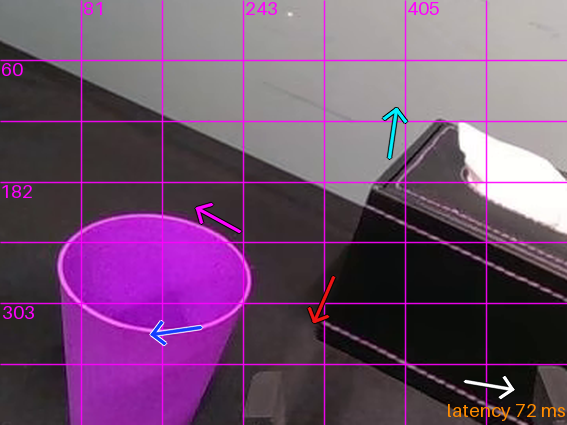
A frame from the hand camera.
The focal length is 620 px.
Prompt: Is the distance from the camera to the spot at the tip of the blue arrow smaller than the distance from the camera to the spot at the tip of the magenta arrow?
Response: yes

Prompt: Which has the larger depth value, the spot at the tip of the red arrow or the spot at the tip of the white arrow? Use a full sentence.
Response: For the spot at the tip of the red arrow versus the spot at the tip of the white arrow, the deeper object is the spot at the tip of the red arrow.

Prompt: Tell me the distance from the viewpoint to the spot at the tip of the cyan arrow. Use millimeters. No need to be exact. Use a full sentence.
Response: The distance from the camera to the spot at the tip of the cyan arrow is 679 millimeters.

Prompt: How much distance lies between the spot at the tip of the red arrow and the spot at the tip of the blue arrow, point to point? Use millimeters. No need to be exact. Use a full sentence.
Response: The spot at the tip of the red arrow and the spot at the tip of the blue arrow sit about 156 millimeters from each other.

